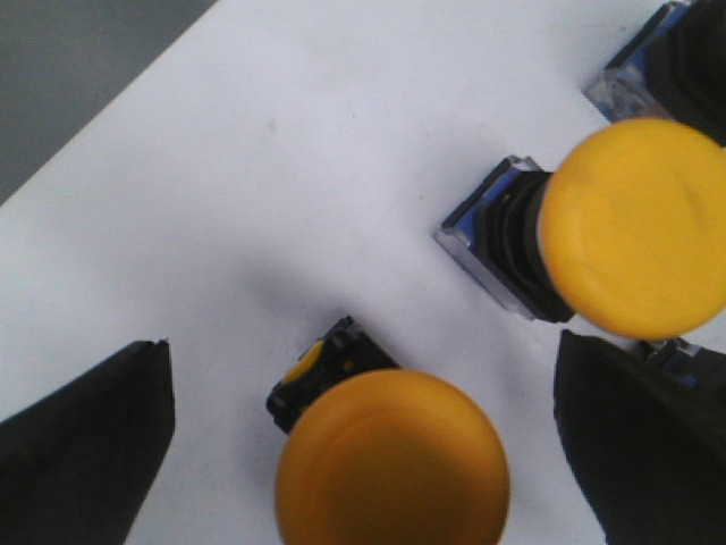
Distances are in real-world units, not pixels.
The distance from point (20,452) to point (132,143) is 113 millimeters.
The estimated depth of point (233,118) from the camera is 162 millimeters.
From the camera's viewpoint, the farther of point (225,80) and point (111,450) is point (225,80).
The distance between the lens and point (275,90) is 164 millimeters.
